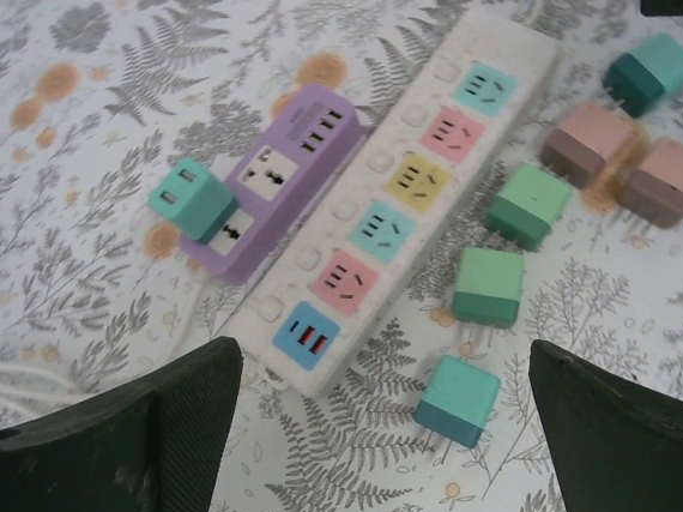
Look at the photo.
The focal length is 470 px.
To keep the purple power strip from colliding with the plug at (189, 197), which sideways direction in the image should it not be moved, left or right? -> left
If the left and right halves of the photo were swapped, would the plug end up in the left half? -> no
